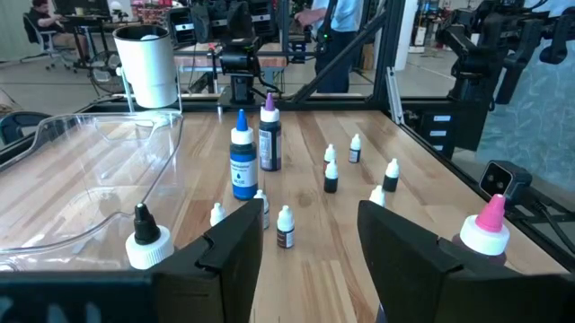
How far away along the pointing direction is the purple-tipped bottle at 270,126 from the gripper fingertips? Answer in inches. Approx. 13.1 in.
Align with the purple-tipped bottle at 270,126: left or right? Left.
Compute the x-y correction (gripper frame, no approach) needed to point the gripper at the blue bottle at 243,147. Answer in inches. 2.7 in left, then 1.9 in down.
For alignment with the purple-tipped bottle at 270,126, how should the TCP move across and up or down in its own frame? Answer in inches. 1.5 in left, then 1.5 in down.
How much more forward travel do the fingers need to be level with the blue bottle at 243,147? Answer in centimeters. Approx. 25.0 cm.
